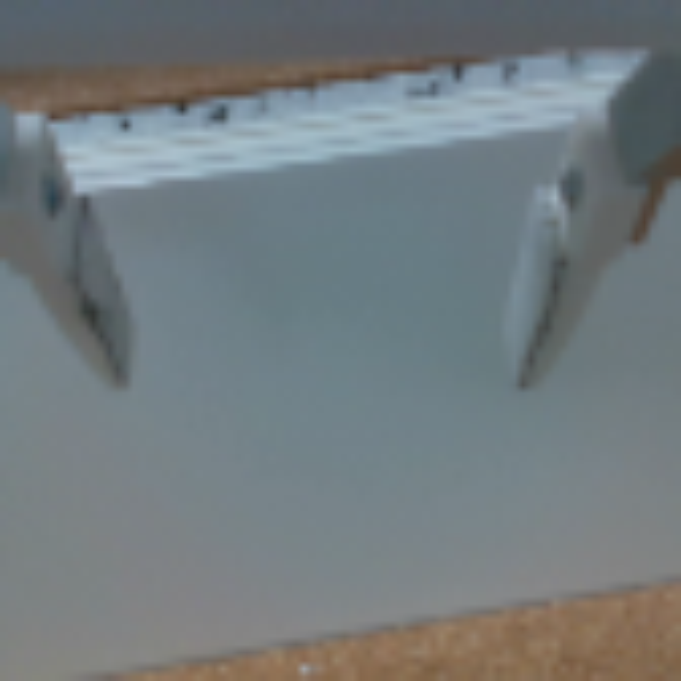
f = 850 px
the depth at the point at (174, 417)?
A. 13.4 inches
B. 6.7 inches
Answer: A.
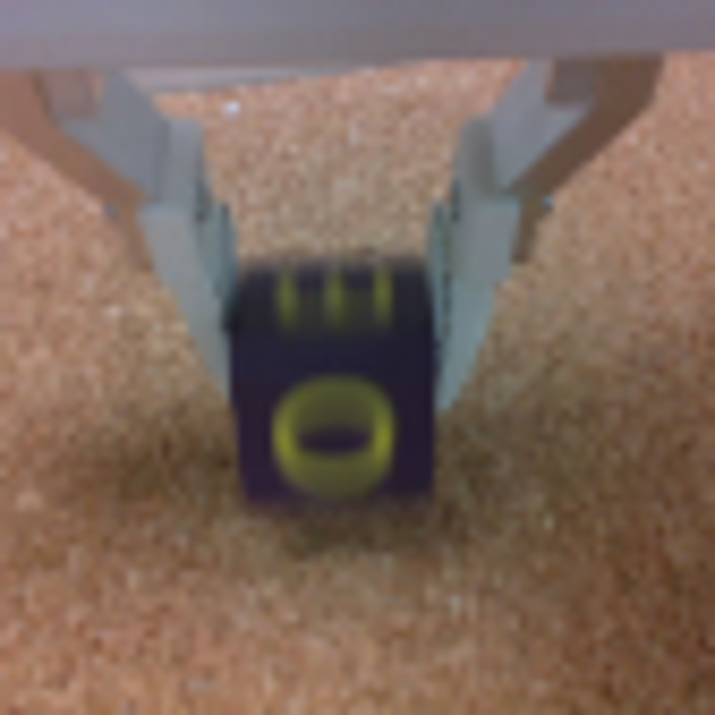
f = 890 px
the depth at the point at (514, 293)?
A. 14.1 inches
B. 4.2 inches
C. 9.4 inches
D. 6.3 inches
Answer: C.
